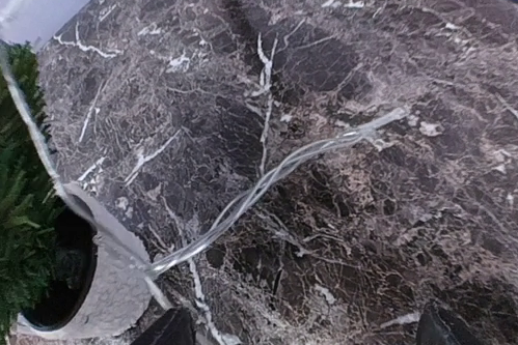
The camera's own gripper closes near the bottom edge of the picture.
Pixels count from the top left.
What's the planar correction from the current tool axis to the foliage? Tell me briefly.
14.0 centimetres left and 1.8 centimetres up.

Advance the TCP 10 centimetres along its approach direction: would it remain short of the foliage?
no

